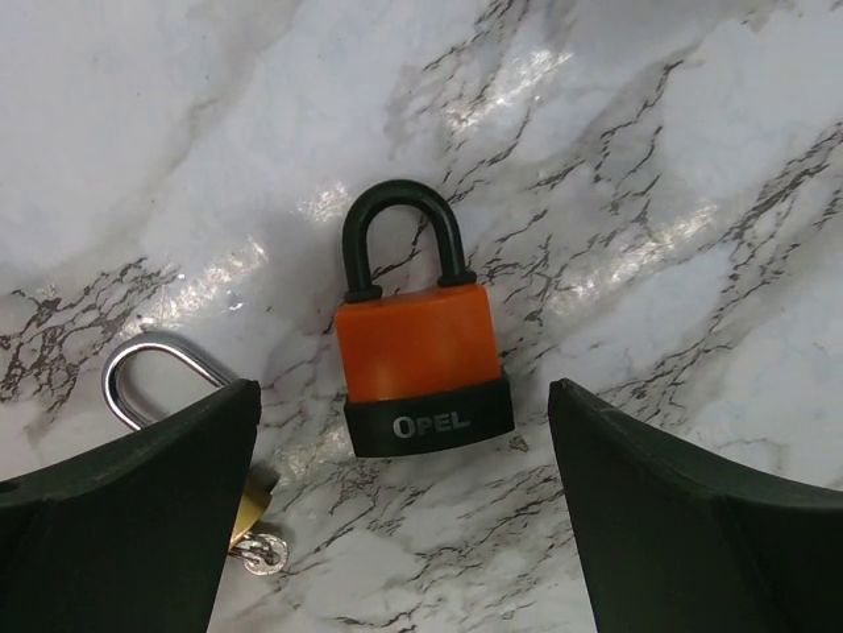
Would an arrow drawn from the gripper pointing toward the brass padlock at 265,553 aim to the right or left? left
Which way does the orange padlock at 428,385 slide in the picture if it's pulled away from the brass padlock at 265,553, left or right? right
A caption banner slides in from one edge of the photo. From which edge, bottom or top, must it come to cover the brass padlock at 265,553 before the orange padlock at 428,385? bottom
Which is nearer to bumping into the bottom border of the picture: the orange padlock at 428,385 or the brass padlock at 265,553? the brass padlock
